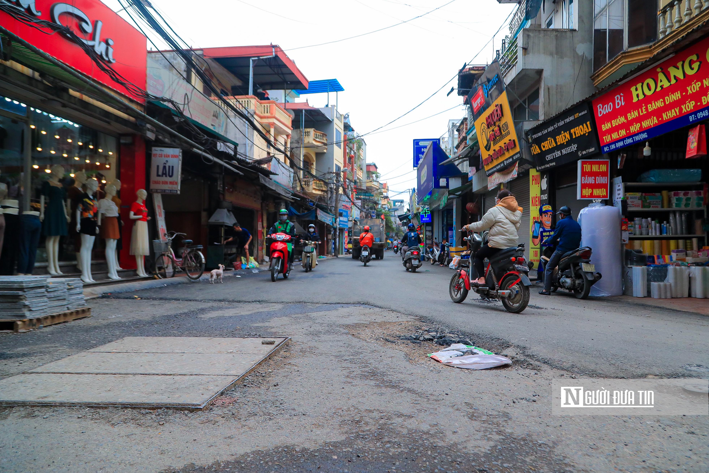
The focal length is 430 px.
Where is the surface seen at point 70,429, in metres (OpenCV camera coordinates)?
(-1.44, 0.98, 2.20)

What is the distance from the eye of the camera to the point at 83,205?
8500 millimetres

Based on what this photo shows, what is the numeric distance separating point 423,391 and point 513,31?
16963 mm

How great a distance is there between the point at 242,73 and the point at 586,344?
23.4m

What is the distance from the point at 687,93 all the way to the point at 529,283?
4.33 metres

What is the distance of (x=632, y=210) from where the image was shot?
8.69 metres

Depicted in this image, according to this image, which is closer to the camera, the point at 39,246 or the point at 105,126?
the point at 39,246

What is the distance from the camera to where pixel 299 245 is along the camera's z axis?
27812 mm

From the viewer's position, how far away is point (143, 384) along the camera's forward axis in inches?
111

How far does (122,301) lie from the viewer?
6957 mm

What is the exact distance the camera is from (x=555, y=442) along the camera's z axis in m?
2.05

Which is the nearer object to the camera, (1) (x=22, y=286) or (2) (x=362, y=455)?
(2) (x=362, y=455)

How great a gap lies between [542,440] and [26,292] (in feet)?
16.8

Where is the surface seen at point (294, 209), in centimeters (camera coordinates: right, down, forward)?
(-350, -154, 2509)

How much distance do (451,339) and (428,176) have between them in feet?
66.2

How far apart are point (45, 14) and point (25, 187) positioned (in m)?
3.15

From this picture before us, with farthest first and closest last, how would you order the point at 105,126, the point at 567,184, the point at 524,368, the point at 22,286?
the point at 567,184 > the point at 105,126 > the point at 22,286 > the point at 524,368

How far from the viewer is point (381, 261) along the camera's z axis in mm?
24406

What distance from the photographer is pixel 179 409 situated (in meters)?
2.44

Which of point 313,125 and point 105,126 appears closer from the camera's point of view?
point 105,126

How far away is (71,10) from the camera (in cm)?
838

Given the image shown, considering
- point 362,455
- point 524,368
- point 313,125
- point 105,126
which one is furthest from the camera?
point 313,125

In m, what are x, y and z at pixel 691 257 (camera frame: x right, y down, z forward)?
(6.29, 0.39, 8.09)
